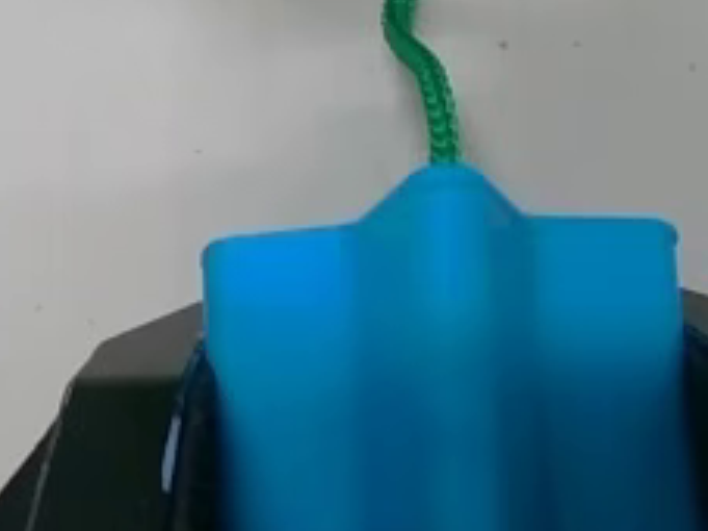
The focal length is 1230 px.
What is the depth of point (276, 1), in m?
0.115
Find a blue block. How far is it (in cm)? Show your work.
Location: (450, 367)
Edge pixels: (221, 431), (682, 402)
Size in pixels = √((682 − 221)² + (431 − 402)²) = 462 px
Actual size ≈ 3.0 cm
Distance = focal length × actual size / size in pixels = 1230 × 3.0 / 462 = 8.0 cm
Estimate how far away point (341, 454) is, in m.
0.078
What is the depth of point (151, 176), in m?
0.109
